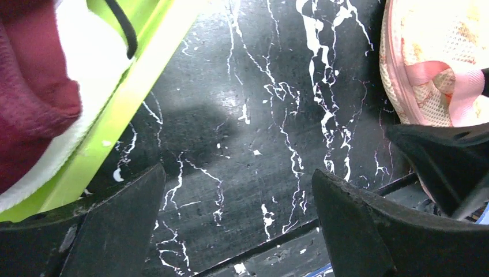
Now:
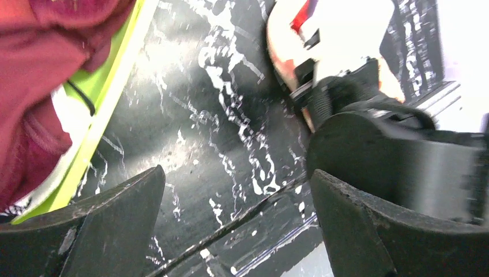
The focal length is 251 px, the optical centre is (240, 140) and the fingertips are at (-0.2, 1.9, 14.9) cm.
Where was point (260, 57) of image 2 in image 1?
[377, 16]
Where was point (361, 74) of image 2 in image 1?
out of view
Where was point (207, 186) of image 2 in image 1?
[264, 187]
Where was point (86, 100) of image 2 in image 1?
[123, 27]
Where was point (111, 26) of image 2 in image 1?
out of view
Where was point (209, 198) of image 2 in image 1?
[262, 203]
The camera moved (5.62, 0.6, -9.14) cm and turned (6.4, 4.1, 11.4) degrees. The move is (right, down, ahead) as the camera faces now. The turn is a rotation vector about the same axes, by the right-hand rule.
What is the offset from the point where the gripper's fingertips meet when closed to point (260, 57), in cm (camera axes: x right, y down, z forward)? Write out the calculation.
Match in image 1: (377, 16)
Lens distortion: small
Without the rotation = (377, 16) rotated by (-6.4, -4.1, -11.4) degrees = (326, 32)
Disparity in x = 326 - 260 = 66 px
Pixels from centre = 326 - 240 = 86 px
Depth = (focal length · move right - pixels from centre · move ahead) / disparity = (251 · 5.62 - 86 · (-9.14)) / 66 = (1410.62 - (-786.04)) / 66 = 2196.66 / 66 = 33.3 cm
Right of the camera ≈ 2.7 cm
Down from the camera ≈ -11.2 cm
Offset = (right, down, depth) - fingertips = (2.7, -11.2, 33.3) - (-0.2, 1.9, 14.9) = (2.9, -13.1, 18.4) cm
Is that point where the fingertips would close? no
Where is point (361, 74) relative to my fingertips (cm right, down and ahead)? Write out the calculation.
Match in image 1: out of view, so can't triangulate
Depth by eye ≈ 21.2 cm
Right of the camera ≈ 10.4 cm
Down from the camera ≈ -5.7 cm
Offset = (right, down, depth) - fingertips = (10.4, -5.7, 21.2) - (-0.2, 1.9, 14.9) = (10.6, -7.6, 6.3) cm
Is that point where the fingertips would close? no
